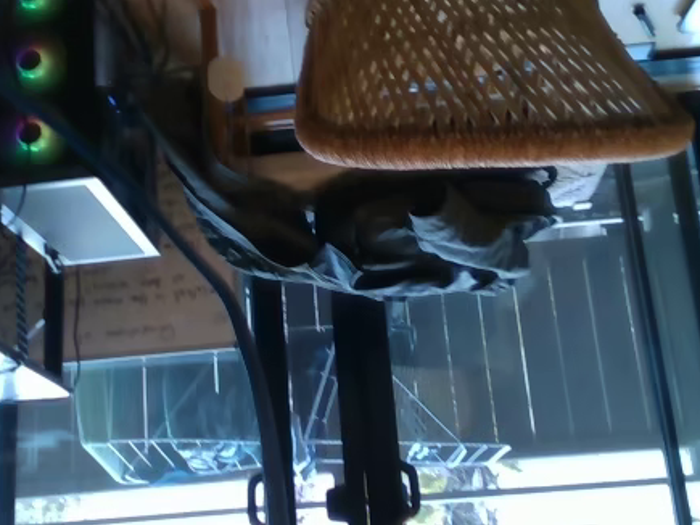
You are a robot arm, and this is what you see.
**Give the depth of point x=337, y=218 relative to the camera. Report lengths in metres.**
Close to 1.991m.

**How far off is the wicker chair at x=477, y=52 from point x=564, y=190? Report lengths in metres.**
Somewhere around 0.963m.

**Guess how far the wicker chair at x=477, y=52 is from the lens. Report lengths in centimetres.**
Roughly 124.3cm from the viewpoint.

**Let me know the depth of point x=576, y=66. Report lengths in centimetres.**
That's 124.3cm.

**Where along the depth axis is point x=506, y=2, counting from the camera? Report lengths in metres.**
It's about 1.303m away.

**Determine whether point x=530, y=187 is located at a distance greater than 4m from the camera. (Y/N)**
N

